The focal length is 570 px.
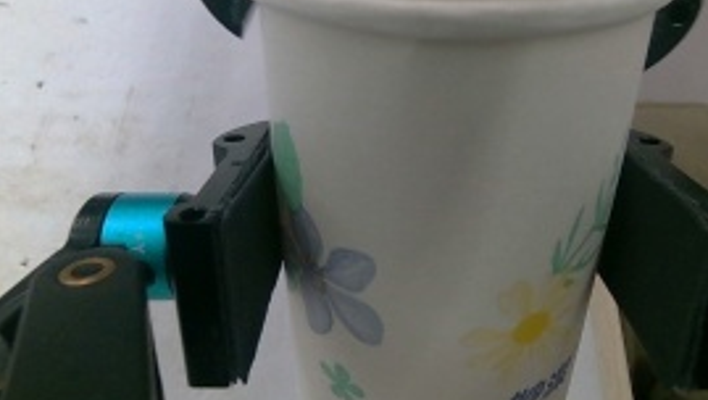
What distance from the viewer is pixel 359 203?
2.91 inches

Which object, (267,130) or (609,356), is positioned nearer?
(267,130)

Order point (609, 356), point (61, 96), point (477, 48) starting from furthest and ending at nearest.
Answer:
1. point (61, 96)
2. point (609, 356)
3. point (477, 48)

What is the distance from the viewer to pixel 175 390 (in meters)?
0.173

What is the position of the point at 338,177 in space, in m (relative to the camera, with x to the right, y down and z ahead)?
(-0.002, -0.003, 0.074)

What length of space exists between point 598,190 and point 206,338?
0.186 ft

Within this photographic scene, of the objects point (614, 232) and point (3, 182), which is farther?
point (3, 182)

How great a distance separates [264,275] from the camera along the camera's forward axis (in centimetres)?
9.0

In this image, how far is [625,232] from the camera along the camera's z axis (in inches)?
3.38

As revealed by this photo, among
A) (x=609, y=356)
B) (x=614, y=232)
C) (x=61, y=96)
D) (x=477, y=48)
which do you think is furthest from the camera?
(x=61, y=96)

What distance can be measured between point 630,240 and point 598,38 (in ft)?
0.119

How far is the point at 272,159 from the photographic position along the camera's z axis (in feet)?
0.299

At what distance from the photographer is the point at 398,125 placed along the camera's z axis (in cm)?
6.6

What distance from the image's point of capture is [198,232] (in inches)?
2.88

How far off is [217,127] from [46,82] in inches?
2.61

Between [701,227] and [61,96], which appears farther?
[61,96]

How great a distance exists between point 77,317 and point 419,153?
41mm

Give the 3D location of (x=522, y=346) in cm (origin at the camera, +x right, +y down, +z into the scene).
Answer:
(2.5, 2.1, 8.4)

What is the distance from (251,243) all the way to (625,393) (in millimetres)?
148

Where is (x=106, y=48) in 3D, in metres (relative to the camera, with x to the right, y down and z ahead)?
(-0.095, -0.059, 0.221)

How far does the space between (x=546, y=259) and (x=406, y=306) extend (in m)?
0.020

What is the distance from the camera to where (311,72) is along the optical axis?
0.224 feet

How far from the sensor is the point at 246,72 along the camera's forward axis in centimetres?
21.9
